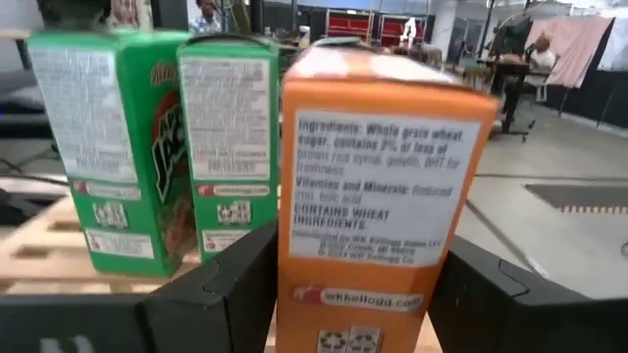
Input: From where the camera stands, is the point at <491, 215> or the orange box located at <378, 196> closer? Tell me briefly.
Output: The orange box located at <378, 196>, I think.
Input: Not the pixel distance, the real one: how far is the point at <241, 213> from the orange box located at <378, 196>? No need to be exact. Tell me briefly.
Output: Around 11 centimetres, point to point.
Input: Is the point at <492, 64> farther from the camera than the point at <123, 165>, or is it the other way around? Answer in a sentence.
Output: The point at <492, 64> is farther.
